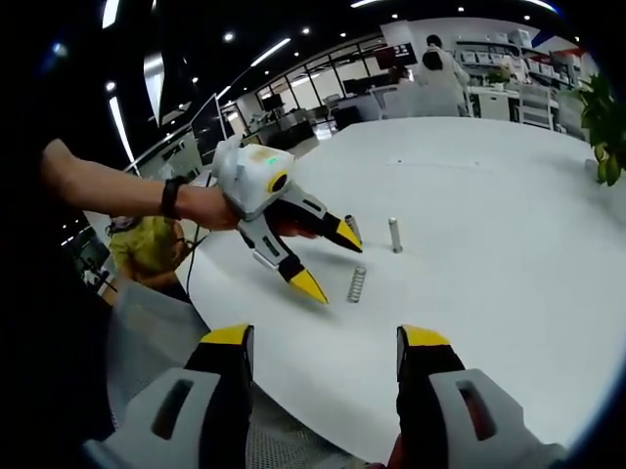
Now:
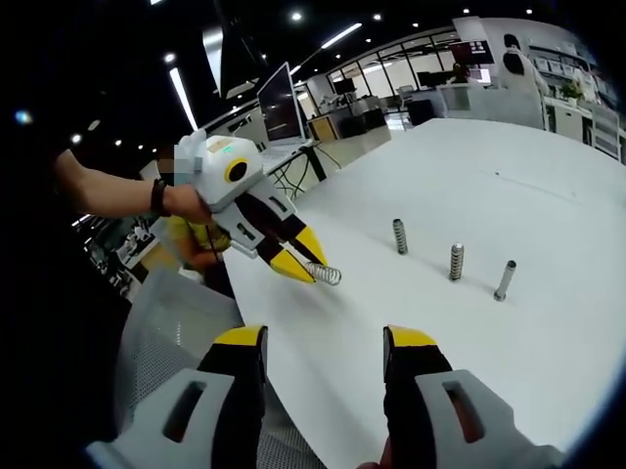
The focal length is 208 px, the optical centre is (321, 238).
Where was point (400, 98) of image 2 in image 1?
[327, 107]
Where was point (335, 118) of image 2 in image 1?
[265, 135]
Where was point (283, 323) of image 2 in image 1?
[232, 308]
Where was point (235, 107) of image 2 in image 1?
[168, 134]
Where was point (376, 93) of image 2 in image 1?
[303, 105]
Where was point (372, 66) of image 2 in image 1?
[299, 79]
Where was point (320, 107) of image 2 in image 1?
[250, 126]
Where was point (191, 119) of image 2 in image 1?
[127, 150]
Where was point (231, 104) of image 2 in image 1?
[165, 131]
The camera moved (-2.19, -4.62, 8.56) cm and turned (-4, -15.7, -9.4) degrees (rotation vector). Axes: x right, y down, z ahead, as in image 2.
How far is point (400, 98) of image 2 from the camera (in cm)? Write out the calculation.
Match in image 1: (327, 107)
Lens distortion: too large to triangulate
Depth ≈ 410.2 cm
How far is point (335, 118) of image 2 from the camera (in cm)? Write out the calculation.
Match in image 1: (265, 135)
Lens distortion: too large to triangulate
Depth ≈ 431.4 cm
